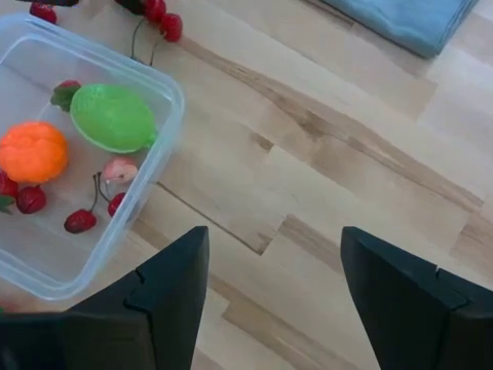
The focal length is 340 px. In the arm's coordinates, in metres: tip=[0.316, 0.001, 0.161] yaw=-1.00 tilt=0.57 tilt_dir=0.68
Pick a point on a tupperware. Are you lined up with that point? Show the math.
Tupperware: pixel (146, 175)
Going straight down, the gripper lands at: (279, 250)
Offset right in the image ≈ -0.090 m
Offset up in the image ≈ 0.048 m
Image right, in the arm's axes = (cos(yaw), sin(yaw)) = (cos(-1.00), sin(-1.00)) = (0.540, -0.841)
Image up, in the arm's axes = (-sin(yaw), cos(yaw)) = (0.841, 0.540)
Move = offset right × image right + offset up × image up = -0.090 × (0.540, -0.841) + 0.048 × (0.841, 0.540) = (-0.008, 0.102) m
New position = tip + move = (0.316, 0.001) + (-0.008, 0.102) = (0.308, 0.103) m
Length of the move = √((-0.008)² + 0.102²) = 0.102 m
Lined up (within 0.02 m)? 0.102 ≥ 0.02, so no
